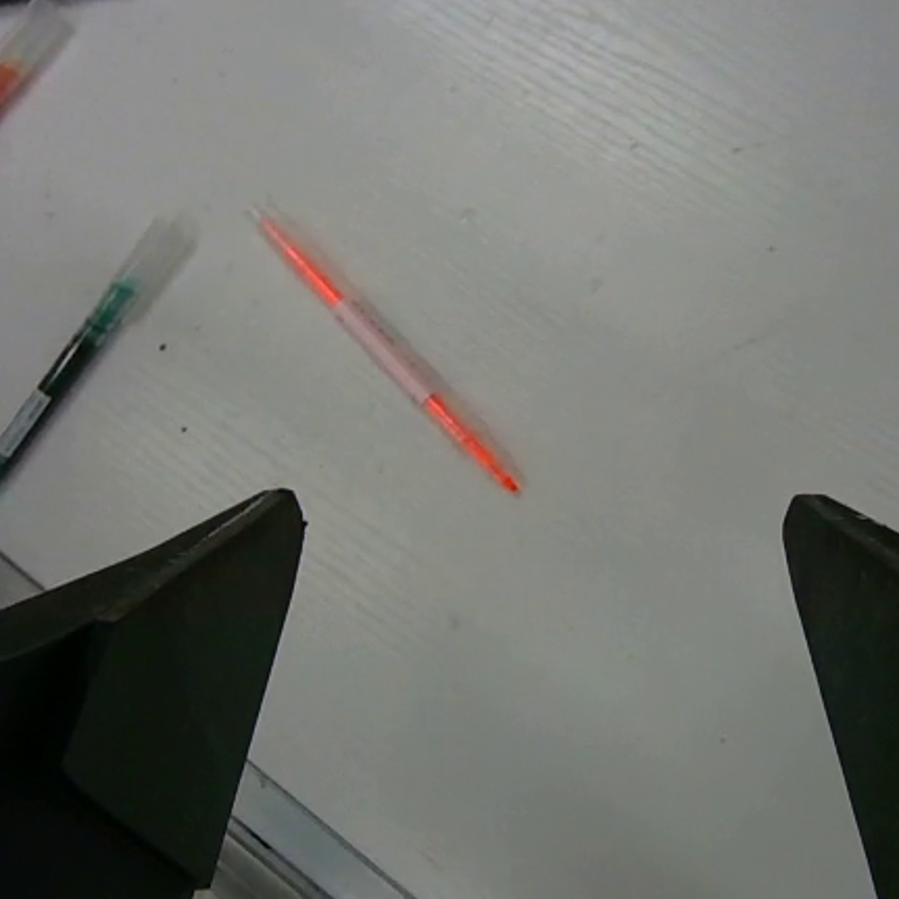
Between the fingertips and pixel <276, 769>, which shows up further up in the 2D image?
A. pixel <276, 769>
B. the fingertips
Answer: B
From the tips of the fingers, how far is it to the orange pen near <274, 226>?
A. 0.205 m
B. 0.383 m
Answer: A
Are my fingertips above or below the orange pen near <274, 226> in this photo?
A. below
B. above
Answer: A
